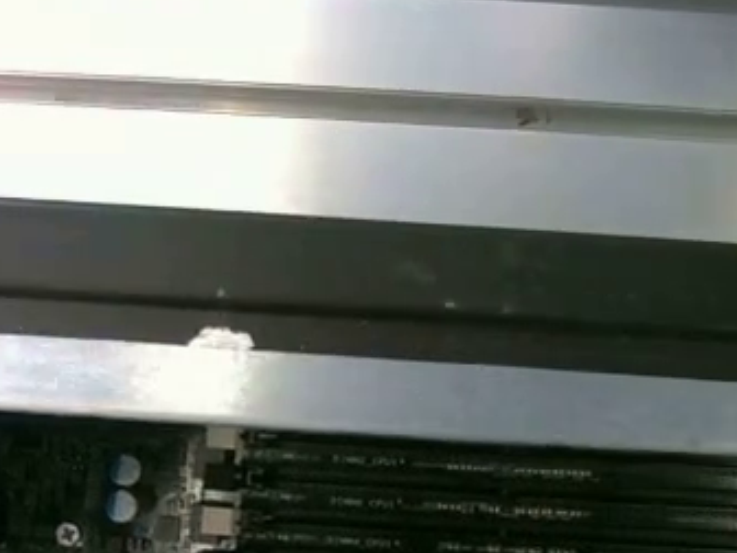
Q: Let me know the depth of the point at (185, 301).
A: 0.076 m
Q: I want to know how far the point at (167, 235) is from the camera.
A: 0.077 m
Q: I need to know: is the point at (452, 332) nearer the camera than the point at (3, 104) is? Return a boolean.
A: True
